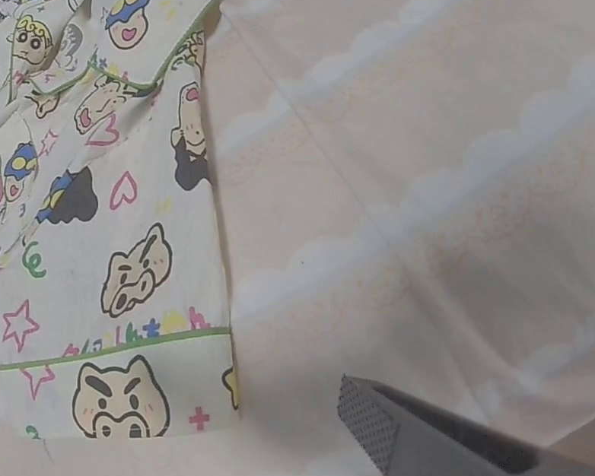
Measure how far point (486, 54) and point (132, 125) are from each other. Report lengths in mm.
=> I'd say 181 mm.
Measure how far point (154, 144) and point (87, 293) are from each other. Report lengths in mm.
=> I'd say 87 mm.
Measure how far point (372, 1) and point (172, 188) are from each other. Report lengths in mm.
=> I'd say 141 mm.
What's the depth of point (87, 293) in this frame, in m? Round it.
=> Its depth is about 0.18 m.
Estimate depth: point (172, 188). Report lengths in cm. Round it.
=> The camera is 18 cm from point (172, 188).
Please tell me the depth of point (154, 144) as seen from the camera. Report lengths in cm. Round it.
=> The depth is 19 cm.
